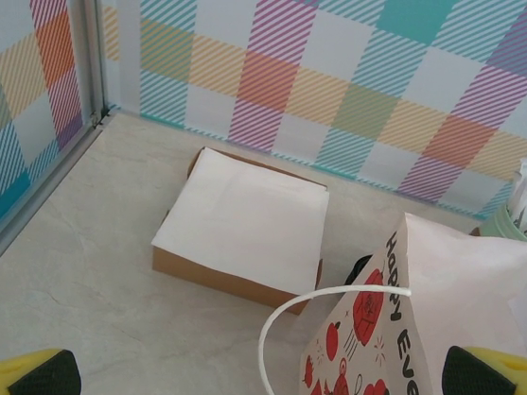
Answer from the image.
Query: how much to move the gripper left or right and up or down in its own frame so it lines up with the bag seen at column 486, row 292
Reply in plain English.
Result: To line the gripper up with the bag seen at column 486, row 292 in its own frame, it should move 0.146 m to the right and 0.068 m down.
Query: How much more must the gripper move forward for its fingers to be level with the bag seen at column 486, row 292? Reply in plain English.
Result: The axial distance from the jaws to the bag seen at column 486, row 292 is 0.125 m.
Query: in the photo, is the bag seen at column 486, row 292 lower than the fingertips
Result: No.
